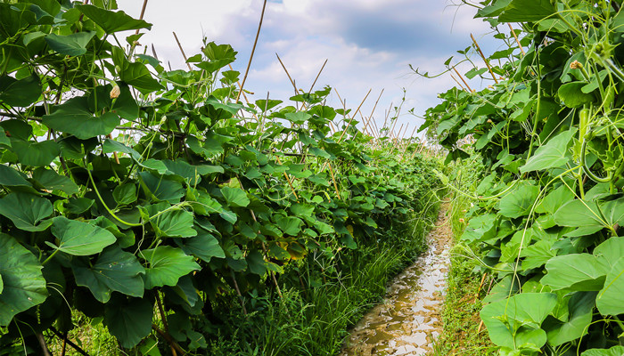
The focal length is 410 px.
true width of the broad leaf at 80,119 ... 0.23 metres
the large green leaf at 519,319 width (real) ... 0.22 metres
viewer distance to the broad leaf at 80,119 ... 1.28 metres
closer: the large green leaf at 519,319 or the bamboo stake at 484,59 ... the large green leaf
